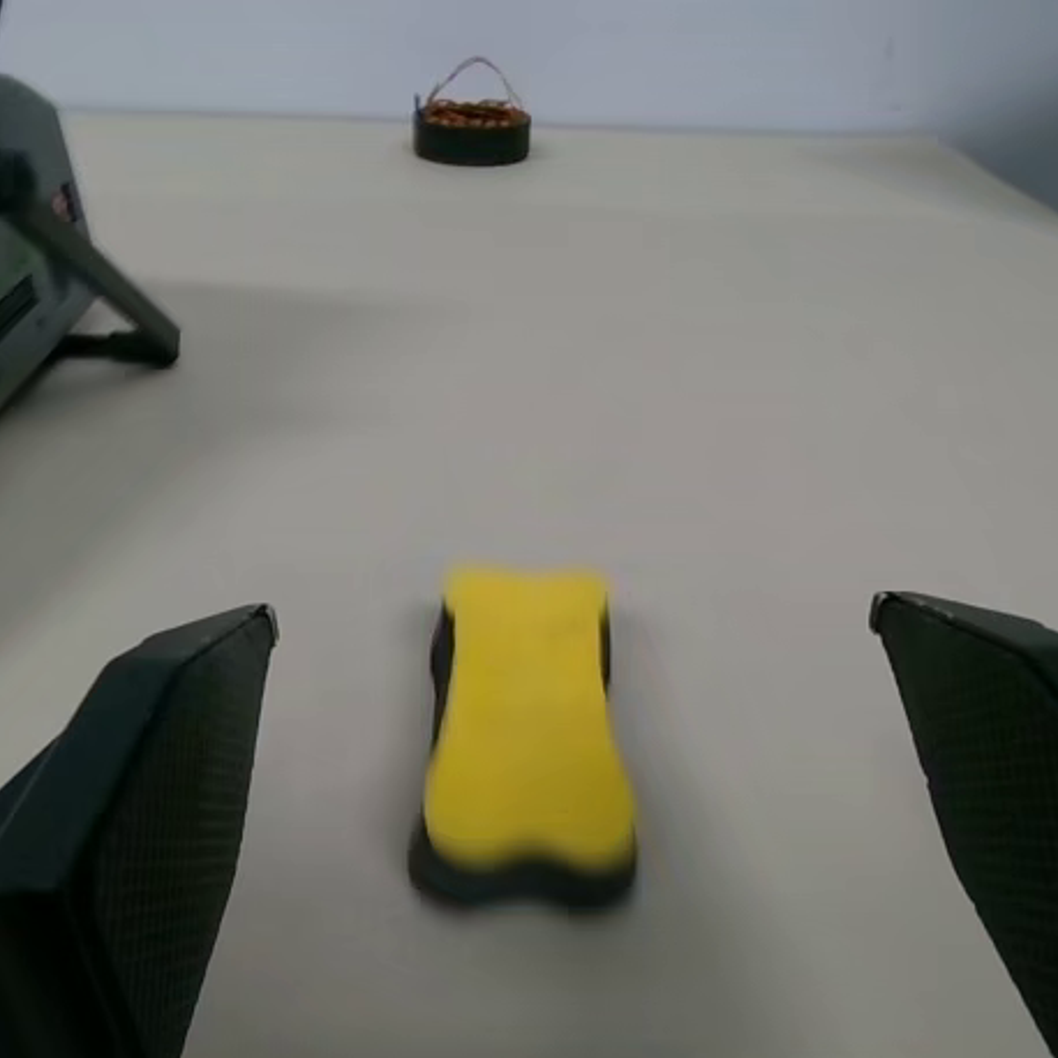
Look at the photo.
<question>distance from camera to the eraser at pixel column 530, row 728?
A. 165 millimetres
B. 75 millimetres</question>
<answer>A</answer>
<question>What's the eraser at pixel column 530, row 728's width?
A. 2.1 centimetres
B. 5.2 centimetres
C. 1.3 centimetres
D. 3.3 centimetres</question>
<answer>D</answer>
